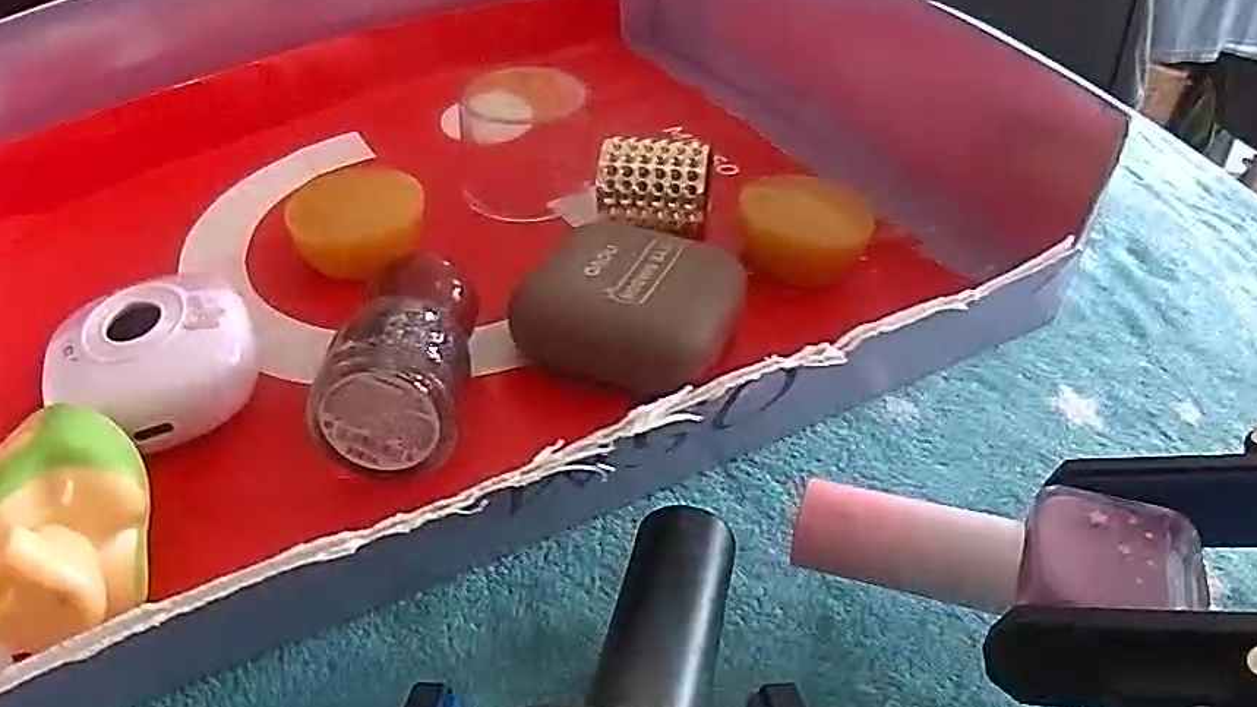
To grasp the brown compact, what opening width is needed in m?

Width-wise, the brown compact comes in at 0.047 metres.

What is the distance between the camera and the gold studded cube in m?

Along the camera's viewing axis, the gold studded cube is 0.231 metres out.

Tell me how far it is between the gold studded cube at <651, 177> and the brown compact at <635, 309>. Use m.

The actual distance between the gold studded cube at <651, 177> and the brown compact at <635, 309> is close to 0.059 metres.

